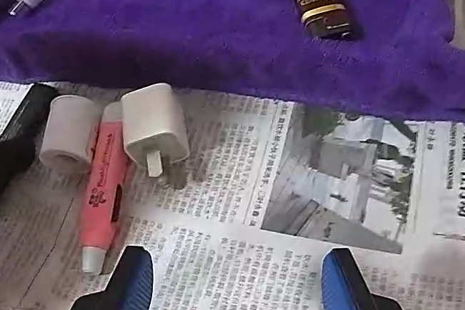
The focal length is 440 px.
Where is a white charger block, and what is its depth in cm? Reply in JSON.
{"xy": [155, 133], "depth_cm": 19.1}
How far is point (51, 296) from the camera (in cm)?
18.7
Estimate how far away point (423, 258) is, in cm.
16.2
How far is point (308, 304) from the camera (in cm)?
16.4
